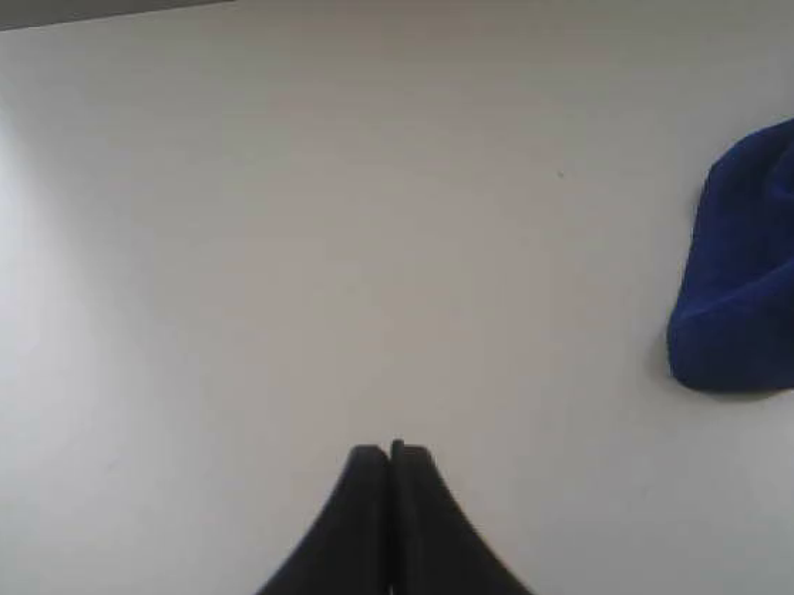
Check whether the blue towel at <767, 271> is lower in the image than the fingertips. No.
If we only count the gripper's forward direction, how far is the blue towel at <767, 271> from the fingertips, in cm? 20.3cm.
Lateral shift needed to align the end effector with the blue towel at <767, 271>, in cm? 17.3cm right.
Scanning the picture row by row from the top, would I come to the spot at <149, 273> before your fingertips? Yes.
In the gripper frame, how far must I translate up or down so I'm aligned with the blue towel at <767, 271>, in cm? 2.3cm down.
